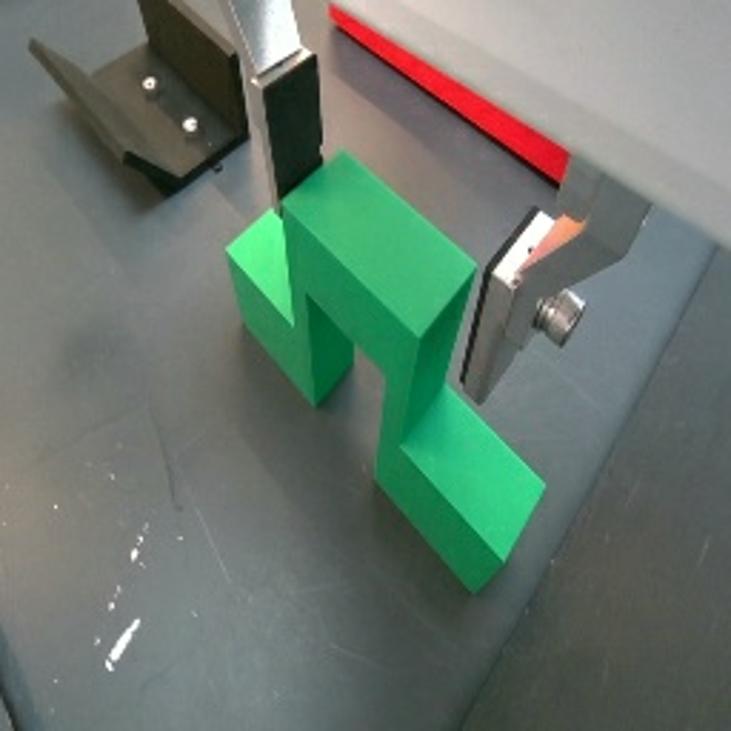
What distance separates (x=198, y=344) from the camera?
0.806ft

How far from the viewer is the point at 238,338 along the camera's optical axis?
0.248m

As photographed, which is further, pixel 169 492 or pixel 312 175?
pixel 169 492

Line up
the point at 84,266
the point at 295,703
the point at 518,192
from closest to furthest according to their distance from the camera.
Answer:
the point at 295,703 < the point at 84,266 < the point at 518,192

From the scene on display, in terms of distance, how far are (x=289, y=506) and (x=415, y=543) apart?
60 mm

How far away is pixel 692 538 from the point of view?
16.5cm

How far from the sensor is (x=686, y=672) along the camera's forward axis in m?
0.139

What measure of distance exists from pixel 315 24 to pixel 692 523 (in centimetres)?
37.5

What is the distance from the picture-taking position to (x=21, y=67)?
0.344 meters

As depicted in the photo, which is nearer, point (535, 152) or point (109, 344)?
point (109, 344)

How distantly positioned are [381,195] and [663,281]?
21.8 cm

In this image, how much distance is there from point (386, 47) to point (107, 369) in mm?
268

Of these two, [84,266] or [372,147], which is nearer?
[84,266]

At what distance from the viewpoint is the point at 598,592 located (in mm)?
172

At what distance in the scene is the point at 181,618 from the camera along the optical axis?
19.0 centimetres

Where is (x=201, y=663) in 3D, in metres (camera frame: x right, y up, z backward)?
(-0.065, -0.093, -0.183)

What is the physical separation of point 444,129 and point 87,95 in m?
0.240

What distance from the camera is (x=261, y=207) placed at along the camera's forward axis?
0.289 metres

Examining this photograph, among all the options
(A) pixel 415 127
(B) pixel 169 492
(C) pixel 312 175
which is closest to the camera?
(C) pixel 312 175

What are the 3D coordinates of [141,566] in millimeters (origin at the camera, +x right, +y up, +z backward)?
(-97, -68, -198)

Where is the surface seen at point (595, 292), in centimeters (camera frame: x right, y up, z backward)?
(14.4, 3.3, -26.8)

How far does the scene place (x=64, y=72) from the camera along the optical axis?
0.285 meters

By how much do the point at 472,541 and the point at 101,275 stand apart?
236mm
